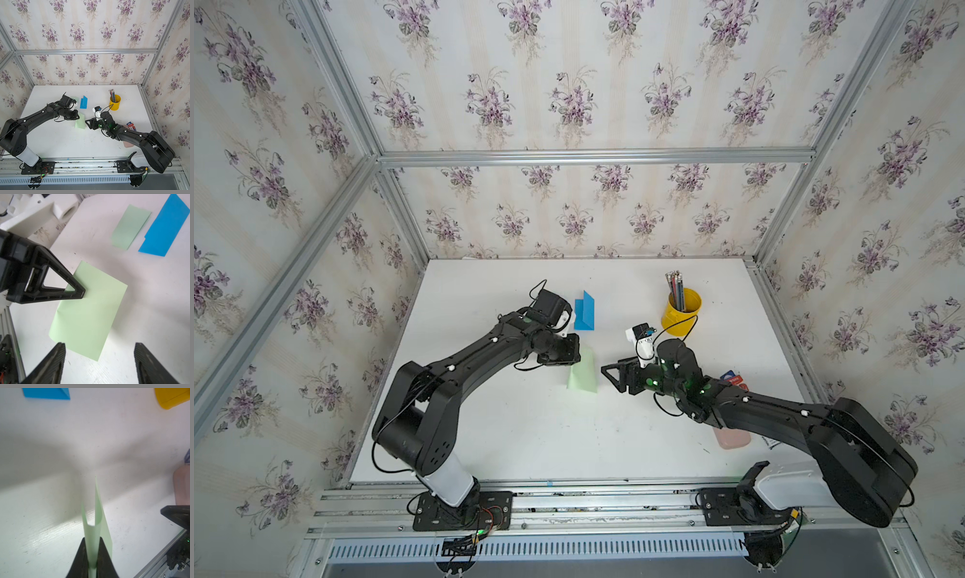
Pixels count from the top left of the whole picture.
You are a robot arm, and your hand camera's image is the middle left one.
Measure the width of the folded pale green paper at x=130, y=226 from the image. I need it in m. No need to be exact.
The real-world width of the folded pale green paper at x=130, y=226 is close to 0.06 m.

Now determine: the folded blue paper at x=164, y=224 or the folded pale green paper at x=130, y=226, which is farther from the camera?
As for the folded blue paper at x=164, y=224 and the folded pale green paper at x=130, y=226, the farther away is the folded pale green paper.

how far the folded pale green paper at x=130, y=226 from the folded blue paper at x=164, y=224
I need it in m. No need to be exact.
The folded blue paper at x=164, y=224 lies at a distance from the folded pale green paper at x=130, y=226 of about 0.09 m.

